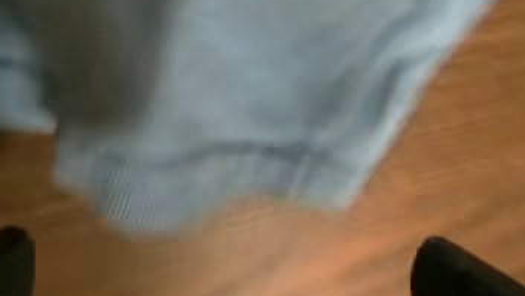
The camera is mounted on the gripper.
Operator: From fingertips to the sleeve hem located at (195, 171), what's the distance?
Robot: around 1.2 inches
